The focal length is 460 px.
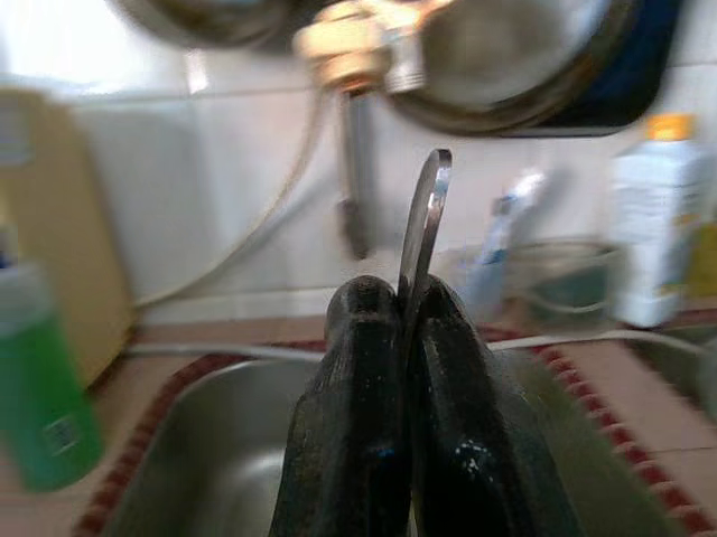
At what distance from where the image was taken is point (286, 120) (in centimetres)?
49.9

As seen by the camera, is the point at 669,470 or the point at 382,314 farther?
the point at 669,470

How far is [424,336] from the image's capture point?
0.074 m

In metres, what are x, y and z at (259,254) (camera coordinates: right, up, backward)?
(-0.121, 0.015, -0.551)

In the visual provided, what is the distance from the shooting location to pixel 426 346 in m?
0.071

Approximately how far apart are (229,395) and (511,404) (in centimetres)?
48.2

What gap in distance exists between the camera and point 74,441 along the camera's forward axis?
34.8 centimetres

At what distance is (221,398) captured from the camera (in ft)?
1.617

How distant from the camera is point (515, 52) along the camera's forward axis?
0.410 metres

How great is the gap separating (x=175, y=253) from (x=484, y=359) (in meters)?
0.535

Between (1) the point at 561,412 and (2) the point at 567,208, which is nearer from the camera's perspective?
(1) the point at 561,412

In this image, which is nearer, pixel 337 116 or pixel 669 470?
pixel 669 470

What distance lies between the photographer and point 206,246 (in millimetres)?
544

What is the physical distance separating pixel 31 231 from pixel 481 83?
0.416 meters

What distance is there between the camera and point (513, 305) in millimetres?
507

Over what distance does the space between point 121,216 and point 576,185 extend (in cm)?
53.6

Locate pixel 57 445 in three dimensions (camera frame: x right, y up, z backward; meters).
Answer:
(-0.226, -0.135, -0.339)

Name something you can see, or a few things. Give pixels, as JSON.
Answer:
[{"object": "thin metal utensil handle", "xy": [422, 217]}]
